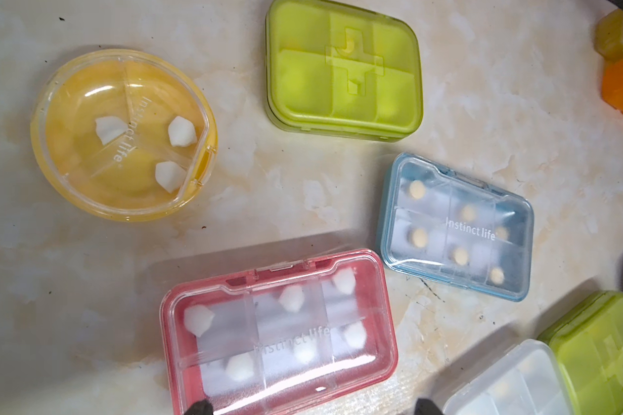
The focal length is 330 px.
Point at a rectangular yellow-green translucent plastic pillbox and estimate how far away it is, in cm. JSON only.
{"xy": [342, 55], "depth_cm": 19.1}
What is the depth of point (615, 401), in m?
0.234
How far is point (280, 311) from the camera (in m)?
0.163
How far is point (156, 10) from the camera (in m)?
0.177
